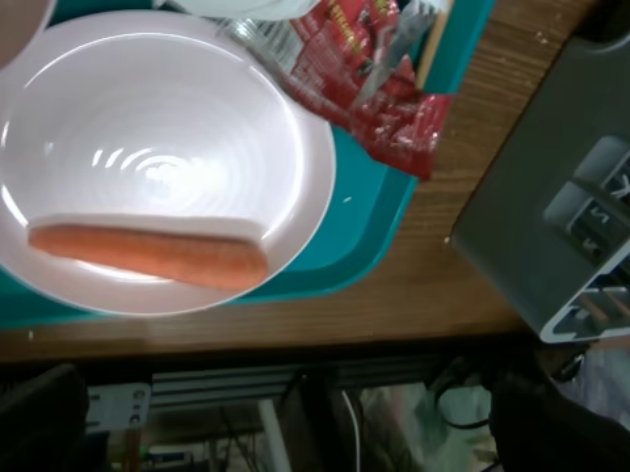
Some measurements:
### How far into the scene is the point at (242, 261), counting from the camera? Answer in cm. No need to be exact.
26

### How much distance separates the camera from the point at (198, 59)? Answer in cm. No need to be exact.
19

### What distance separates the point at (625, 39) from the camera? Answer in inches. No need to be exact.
9

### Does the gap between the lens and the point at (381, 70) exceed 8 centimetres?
Yes

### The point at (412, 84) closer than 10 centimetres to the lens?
No

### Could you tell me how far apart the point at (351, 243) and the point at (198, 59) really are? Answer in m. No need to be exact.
0.17

